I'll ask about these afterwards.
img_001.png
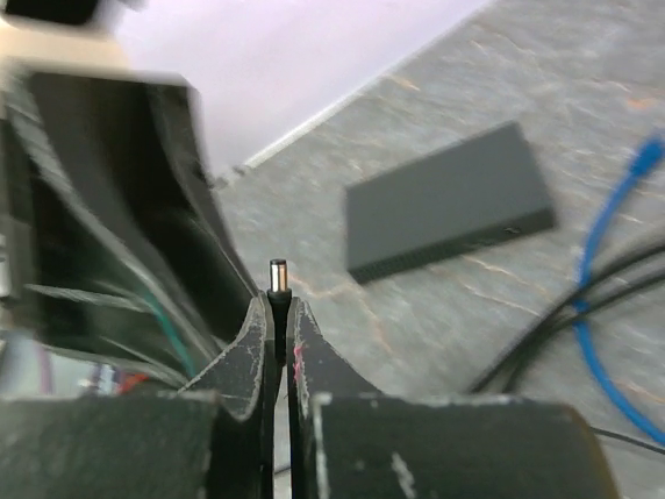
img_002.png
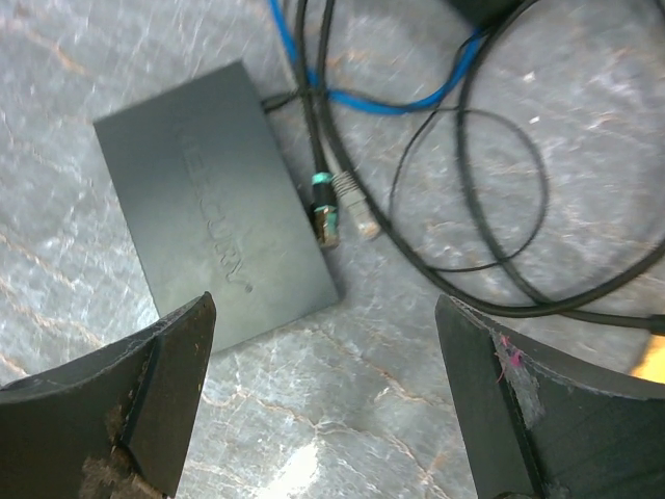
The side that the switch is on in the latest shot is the left.
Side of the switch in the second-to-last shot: right.
